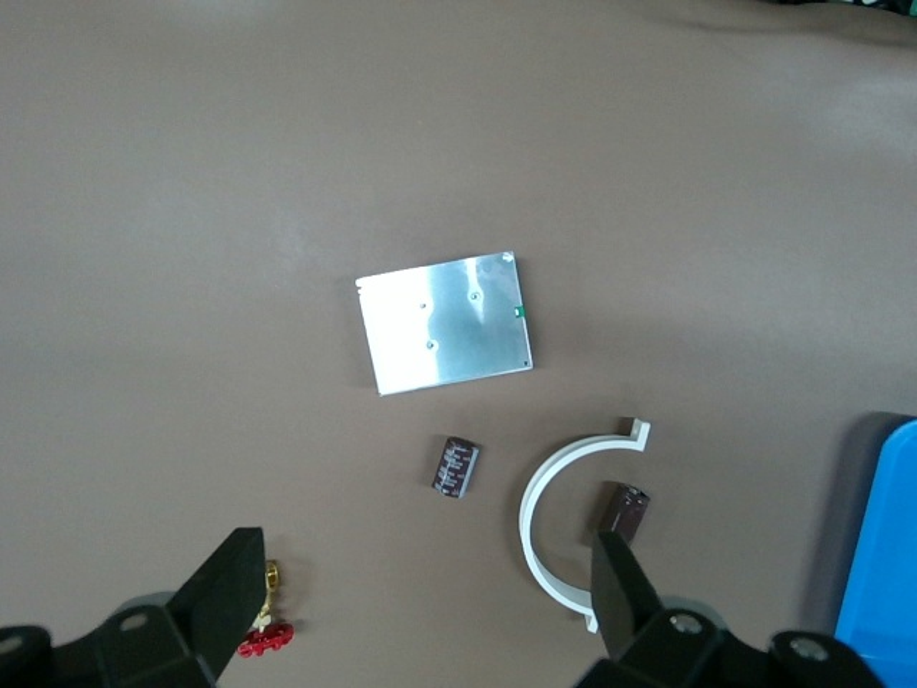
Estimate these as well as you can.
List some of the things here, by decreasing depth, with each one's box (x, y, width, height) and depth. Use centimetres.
- blue plastic tray: [835, 421, 82, 267], 52.5 cm
- white curved plastic part: [519, 419, 131, 215], 50.6 cm
- silver metal plate: [357, 252, 176, 144], 45.7 cm

